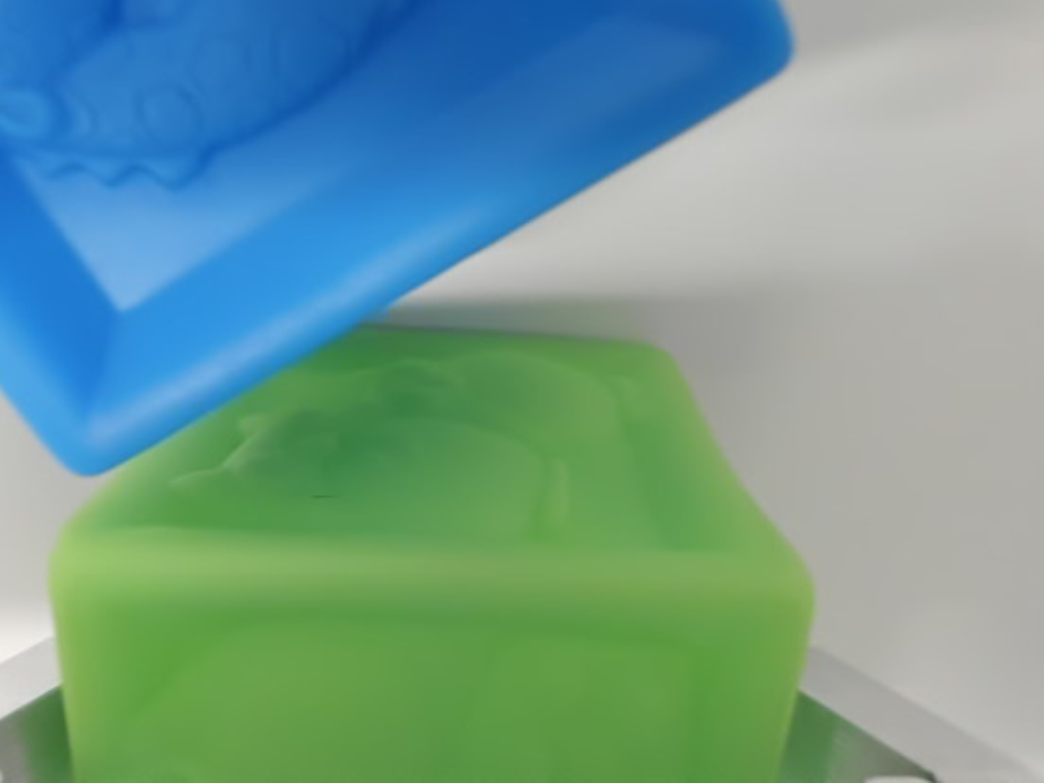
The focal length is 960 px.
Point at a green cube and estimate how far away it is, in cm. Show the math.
Location: (449, 556)
Edge pixels: (55, 556), (797, 556)
Apparent span = 797 - 55 = 742 px
Real span ≈ 5.5 cm
Distance from the camera = focal length * real span / apparent span = 960 * 5.5 / 742 = 7.1 cm
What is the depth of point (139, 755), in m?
0.076
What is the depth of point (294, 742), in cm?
7.4
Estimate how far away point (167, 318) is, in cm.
6.3
